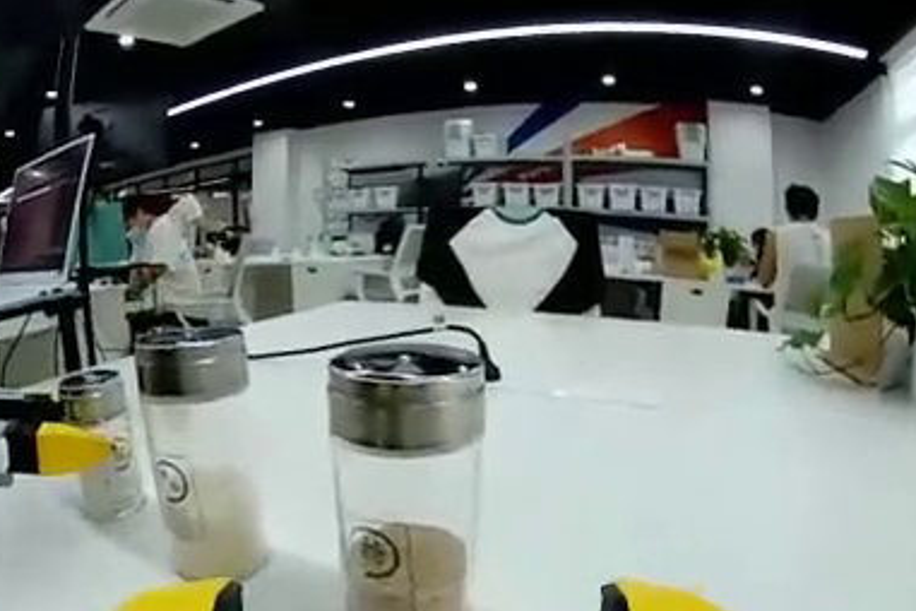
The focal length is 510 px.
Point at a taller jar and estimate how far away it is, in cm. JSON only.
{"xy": [407, 501], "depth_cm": 15.8}
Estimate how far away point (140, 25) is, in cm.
242.6
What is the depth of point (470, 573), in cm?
18.0
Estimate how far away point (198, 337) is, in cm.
21.6
